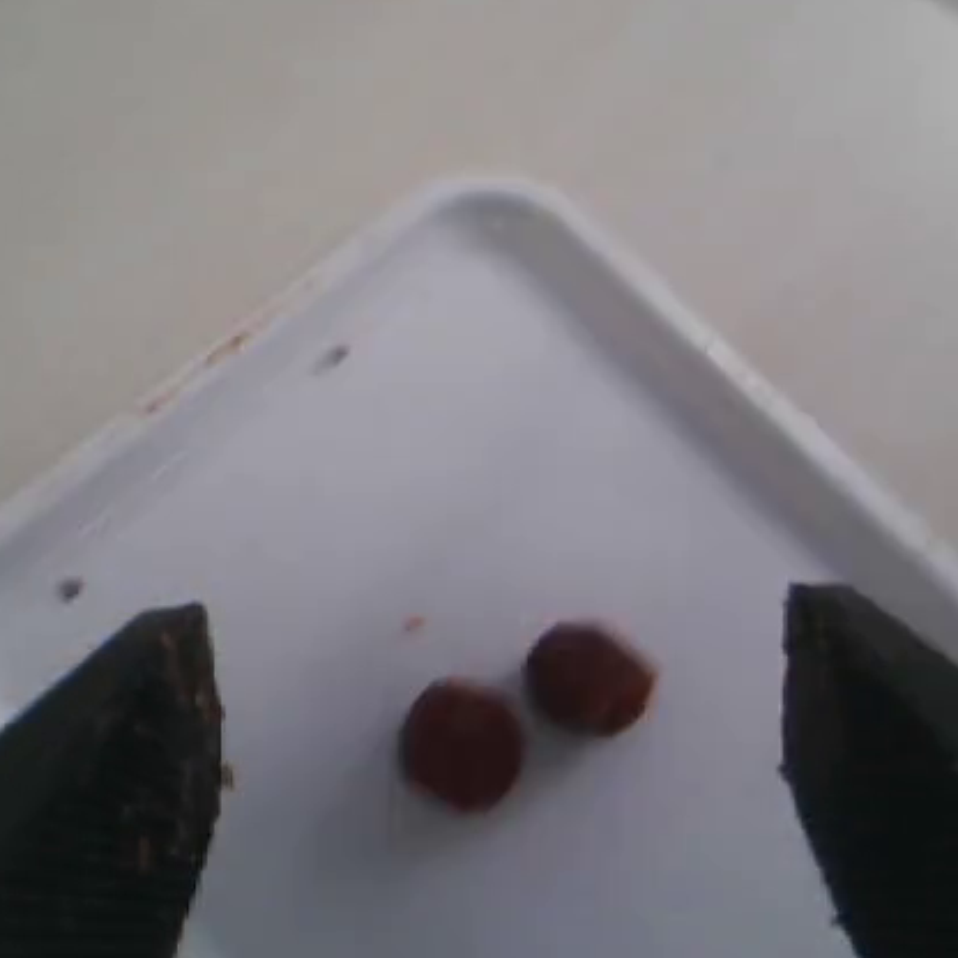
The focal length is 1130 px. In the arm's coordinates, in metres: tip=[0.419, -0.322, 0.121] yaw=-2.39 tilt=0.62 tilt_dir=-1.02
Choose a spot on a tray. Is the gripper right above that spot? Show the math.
Tray: pixel (475, 438)
Where the gripper would land: (397, 668)
Error right in the picture ≈ 0.018 m
Error up in the picture ≈ 0.054 m
Picture right, in the arm's axes = (cos(yaw), sin(yaw)) = (cos(-2.39), sin(-2.39)) = (-0.731, -0.683)
Picture up, in the arm's axes = (-sin(yaw), cos(yaw)) = (0.683, -0.731)
Move = error right × picture right + error up × picture up = 0.018 × (-0.731, -0.683) + 0.054 × (0.683, -0.731) = (0.024, -0.052) m
Goal = tip + move = (0.419, -0.322) + (0.024, -0.052) = (0.443, -0.374) m
Distance to move = √(0.024² + (-0.052)²) = 0.057 m
Lined up (within 0.02 m)? 0.057 ≥ 0.02, so no
